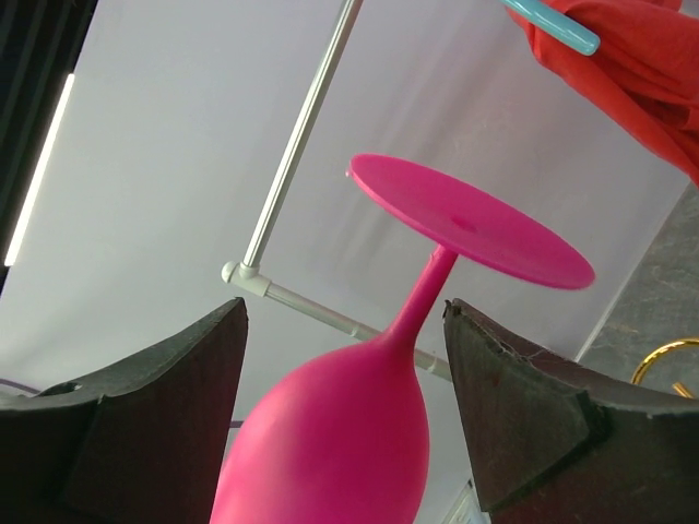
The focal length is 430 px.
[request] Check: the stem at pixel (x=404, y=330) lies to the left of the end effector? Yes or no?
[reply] no
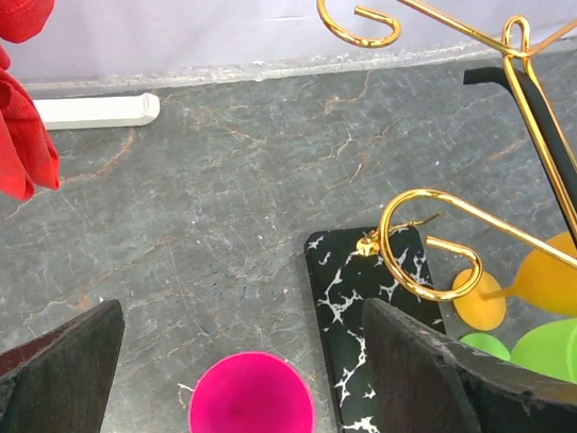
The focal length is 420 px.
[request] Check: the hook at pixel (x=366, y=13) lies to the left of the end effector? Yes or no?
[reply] no
